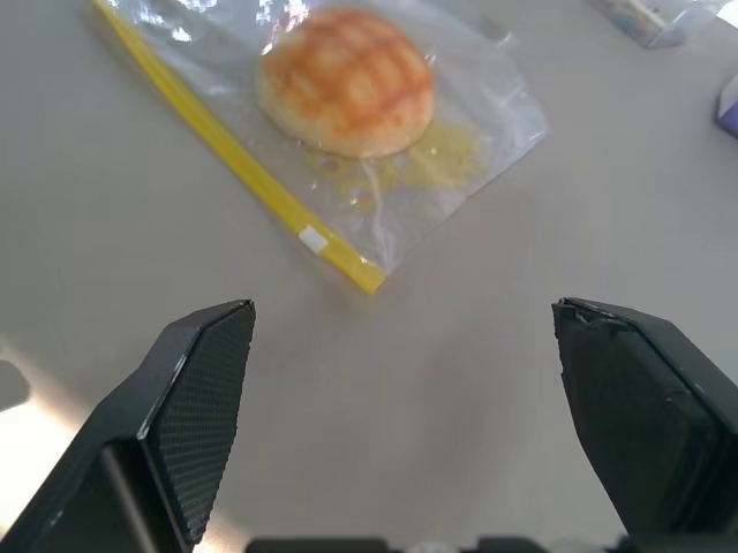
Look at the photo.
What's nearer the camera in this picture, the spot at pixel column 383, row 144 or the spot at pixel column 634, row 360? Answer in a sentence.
I'd say the spot at pixel column 634, row 360.
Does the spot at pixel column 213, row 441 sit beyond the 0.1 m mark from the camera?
no
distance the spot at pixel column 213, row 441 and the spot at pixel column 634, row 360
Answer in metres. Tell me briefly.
~0.068 m
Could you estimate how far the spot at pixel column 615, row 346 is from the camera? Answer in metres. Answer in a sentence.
It's 0.074 m away.
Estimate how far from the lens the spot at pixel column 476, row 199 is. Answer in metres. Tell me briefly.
Maybe 0.227 m.
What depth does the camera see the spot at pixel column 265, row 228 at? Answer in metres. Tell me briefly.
Roughly 0.182 m.
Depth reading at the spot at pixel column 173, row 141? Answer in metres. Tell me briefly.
About 0.191 m.
